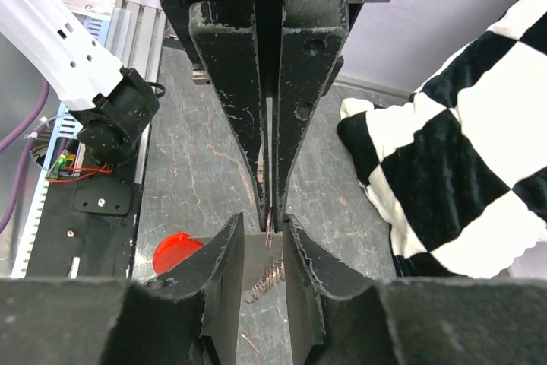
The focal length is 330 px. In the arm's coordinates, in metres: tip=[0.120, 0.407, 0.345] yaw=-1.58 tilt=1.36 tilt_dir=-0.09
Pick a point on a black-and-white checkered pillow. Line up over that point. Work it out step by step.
Black-and-white checkered pillow: pixel (470, 156)
Spot straight below the gripper: (179, 302)
Offset right in the picture ≈ 0.361 m
Offset up in the picture ≈ 0.189 m
Picture right, in the arm's axes = (cos(yaw), sin(yaw)) = (cos(-1.58), sin(-1.58)) = (-0.009, -1.000)
Picture up, in the arm's axes = (-sin(yaw), cos(yaw)) = (1.000, -0.009)
Move = offset right * picture right + offset up * picture up = 0.361 * (-0.009, -1.000) + 0.189 * (1.000, -0.009) = (0.186, -0.363) m
Target = tip + move = (0.120, 0.407) + (0.186, -0.363) = (0.306, 0.044) m
Distance to move = sqrt(0.186^2 + (-0.363)^2) = 0.408 m
Lined up before moving (within 0.02 m)? 0.408 >= 0.02, so no
